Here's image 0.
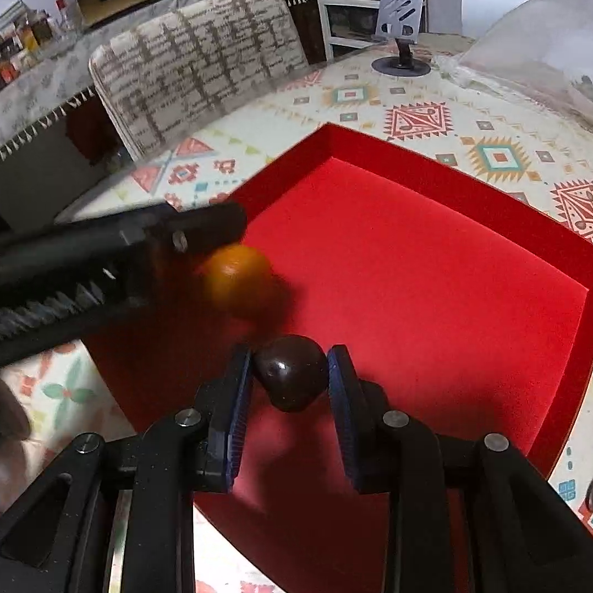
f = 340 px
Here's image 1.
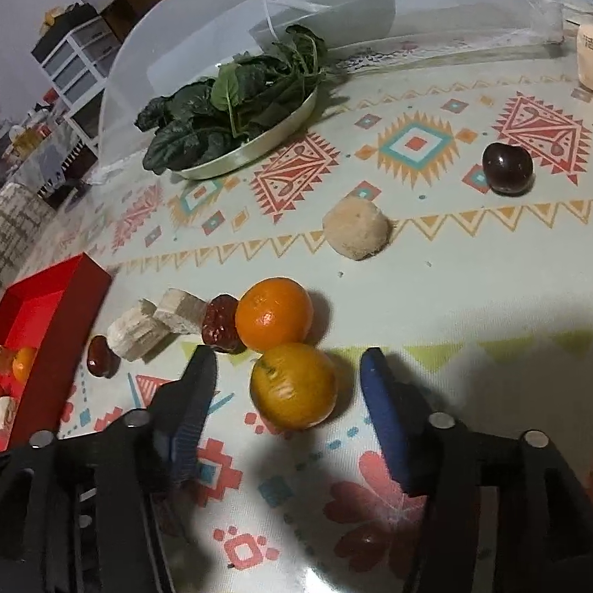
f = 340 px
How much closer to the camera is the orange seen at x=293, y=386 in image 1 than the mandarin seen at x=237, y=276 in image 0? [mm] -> 50 millimetres
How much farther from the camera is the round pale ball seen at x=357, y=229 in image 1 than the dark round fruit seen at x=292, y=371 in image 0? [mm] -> 45 millimetres
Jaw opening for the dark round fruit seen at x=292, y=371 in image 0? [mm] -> about 25 millimetres
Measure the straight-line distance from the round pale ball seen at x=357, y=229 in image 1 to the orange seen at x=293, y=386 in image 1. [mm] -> about 79 millimetres
